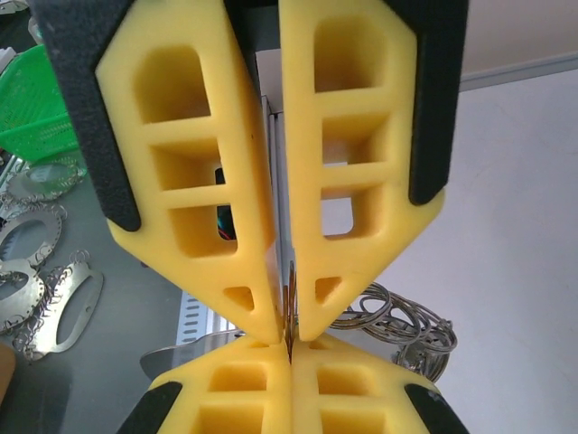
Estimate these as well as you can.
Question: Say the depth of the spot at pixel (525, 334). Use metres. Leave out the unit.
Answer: 0.380

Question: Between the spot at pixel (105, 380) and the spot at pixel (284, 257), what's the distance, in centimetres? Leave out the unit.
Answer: 27.7

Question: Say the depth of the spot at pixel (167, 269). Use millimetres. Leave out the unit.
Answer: 63

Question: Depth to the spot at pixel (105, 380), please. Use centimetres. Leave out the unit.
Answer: 44.5

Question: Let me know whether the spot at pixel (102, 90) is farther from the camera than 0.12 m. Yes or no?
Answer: No.

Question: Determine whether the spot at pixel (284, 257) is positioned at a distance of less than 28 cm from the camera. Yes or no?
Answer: No.

